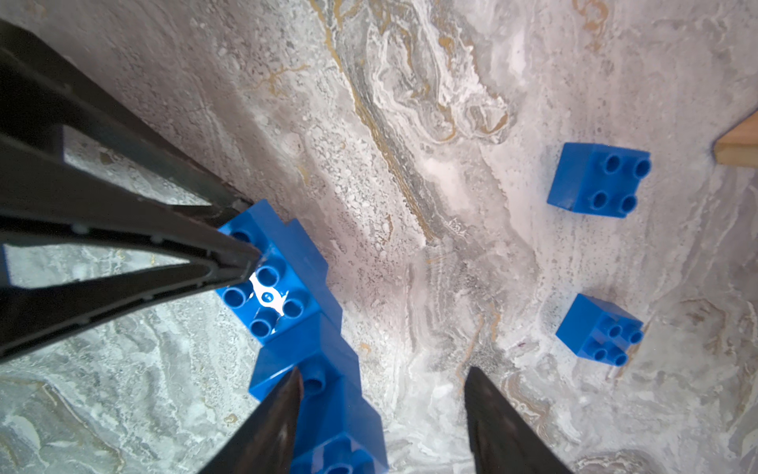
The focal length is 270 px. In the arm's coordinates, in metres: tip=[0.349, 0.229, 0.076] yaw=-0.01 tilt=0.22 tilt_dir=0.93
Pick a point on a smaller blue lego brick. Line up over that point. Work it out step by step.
Smaller blue lego brick: pixel (601, 173)
Where the gripper would land: (366, 290)
Offset right in the picture ≈ 0.111 m
Offset up in the picture ≈ 0.064 m
Picture right, in the arm's axes = (cos(yaw), sin(yaw)) = (cos(-0.01), sin(-0.01)) = (1.000, -0.010)
Picture up, in the arm's axes = (-sin(yaw), cos(yaw)) = (0.010, 1.000)
Move = offset right × picture right + offset up × picture up = 0.111 × (1.000, -0.010) + 0.064 × (0.010, 1.000) = (0.112, 0.063) m
New position = tip + move = (0.349, 0.229) + (0.112, 0.063) = (0.461, 0.292) m
Length of the move = √(0.112² + 0.063²) = 0.129 m
Lined up already (within 0.02 m)? 0.129 ≥ 0.02, so no
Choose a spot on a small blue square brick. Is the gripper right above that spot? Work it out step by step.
Small blue square brick: pixel (312, 346)
Where the gripper would land: (366, 290)
Offset right in the picture ≈ -0.024 m
Offset up in the picture ≈ 0.010 m (measured parallel to the ground, though from here the point appears below the landing spot)
Picture right, in the arm's axes = (cos(yaw), sin(yaw)) = (cos(-0.01), sin(-0.01)) = (1.000, -0.010)
Picture up, in the arm's axes = (-sin(yaw), cos(yaw)) = (0.010, 1.000)
Move = offset right × picture right + offset up × picture up = -0.024 × (1.000, -0.010) + 0.010 × (0.010, 1.000) = (-0.024, 0.010) m
New position = tip + move = (0.349, 0.229) + (-0.024, 0.010) = (0.325, 0.239) m
Length of the move = √((-0.024)² + 0.010²) = 0.026 m
Lined up (within 0.02 m)? 0.026 ≥ 0.02, so no
